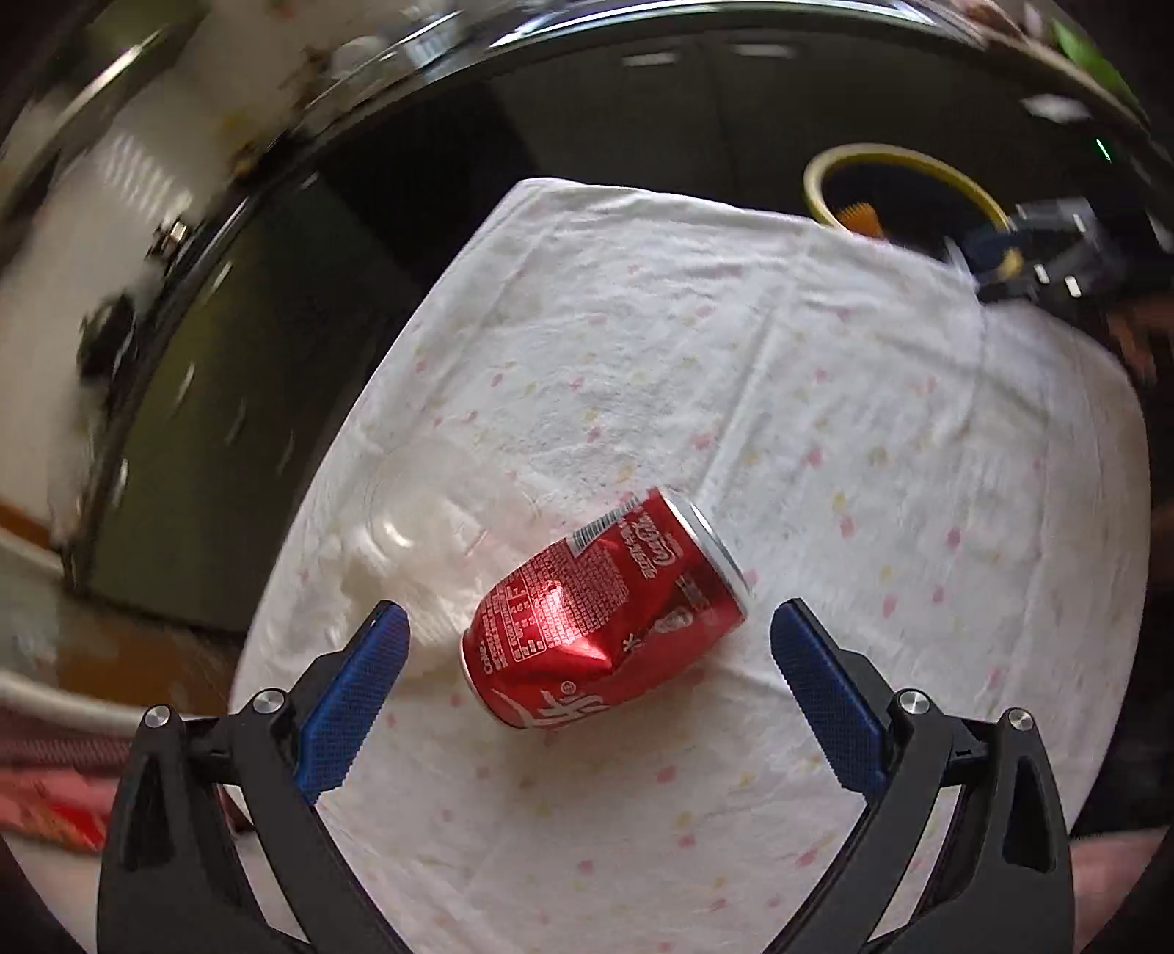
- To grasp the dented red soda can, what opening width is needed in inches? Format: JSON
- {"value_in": 2.9}
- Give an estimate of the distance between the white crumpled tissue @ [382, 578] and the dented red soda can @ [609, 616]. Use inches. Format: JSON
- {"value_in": 5.2}
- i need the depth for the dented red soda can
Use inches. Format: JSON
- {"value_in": 6.2}
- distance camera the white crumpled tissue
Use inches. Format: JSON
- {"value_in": 8.7}
